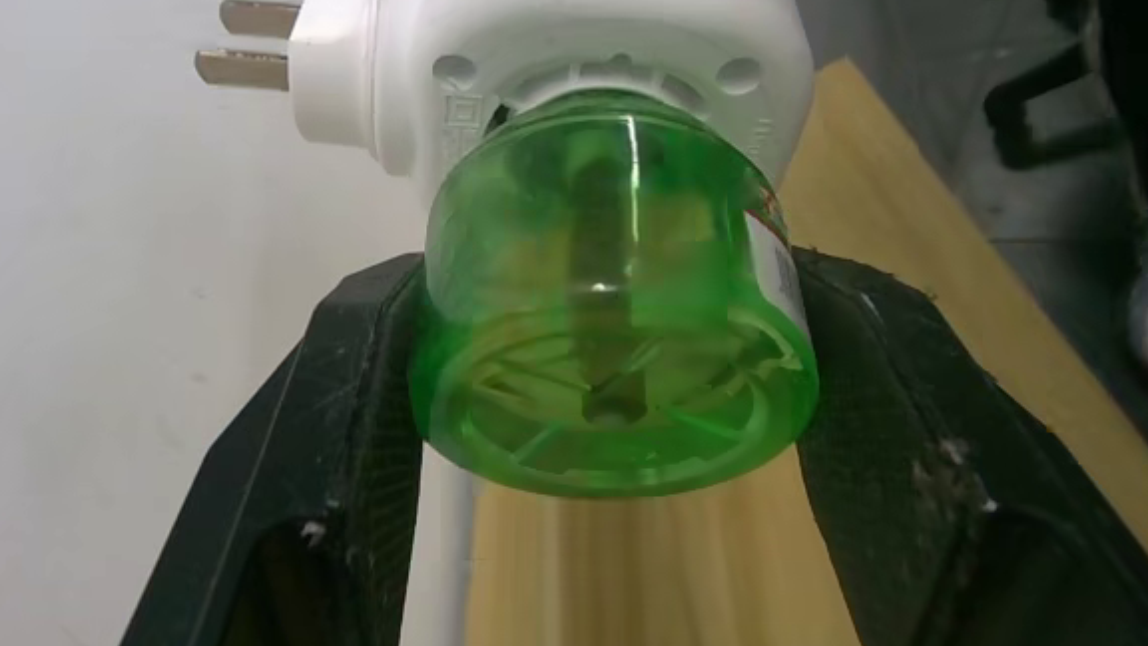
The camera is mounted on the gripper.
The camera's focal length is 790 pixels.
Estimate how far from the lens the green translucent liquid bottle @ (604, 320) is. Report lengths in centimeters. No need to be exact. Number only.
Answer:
7
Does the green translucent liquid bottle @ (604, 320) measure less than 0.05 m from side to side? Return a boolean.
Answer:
True
